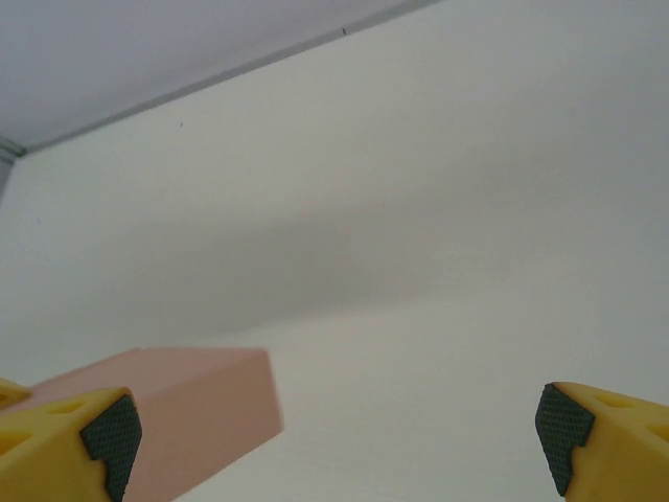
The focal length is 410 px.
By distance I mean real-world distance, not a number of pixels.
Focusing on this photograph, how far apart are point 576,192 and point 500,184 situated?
0.053m

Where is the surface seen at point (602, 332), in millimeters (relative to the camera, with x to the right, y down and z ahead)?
(168, 52, 256)

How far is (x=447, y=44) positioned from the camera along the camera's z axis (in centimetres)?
38.5

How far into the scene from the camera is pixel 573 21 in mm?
333

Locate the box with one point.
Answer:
(193,407)

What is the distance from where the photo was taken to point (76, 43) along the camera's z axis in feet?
1.683

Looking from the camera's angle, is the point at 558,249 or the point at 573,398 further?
the point at 558,249

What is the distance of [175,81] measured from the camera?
560 mm

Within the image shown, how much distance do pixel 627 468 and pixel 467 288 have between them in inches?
9.52

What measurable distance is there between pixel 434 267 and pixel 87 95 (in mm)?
593

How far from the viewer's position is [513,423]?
10.32 inches

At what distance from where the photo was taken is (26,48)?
0.532 m

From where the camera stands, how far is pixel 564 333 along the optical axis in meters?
0.266

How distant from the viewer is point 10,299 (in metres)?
0.591

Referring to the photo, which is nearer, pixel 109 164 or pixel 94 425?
pixel 94 425

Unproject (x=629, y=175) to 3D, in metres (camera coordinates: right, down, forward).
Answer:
(0.202, -0.052, 0.279)

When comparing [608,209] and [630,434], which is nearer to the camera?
[630,434]

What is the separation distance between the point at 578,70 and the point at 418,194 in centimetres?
15.6
